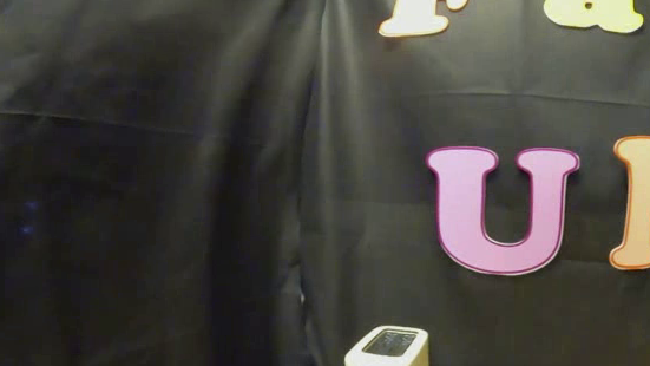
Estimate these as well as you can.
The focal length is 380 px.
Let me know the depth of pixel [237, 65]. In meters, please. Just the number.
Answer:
0.78
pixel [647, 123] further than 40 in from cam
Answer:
no
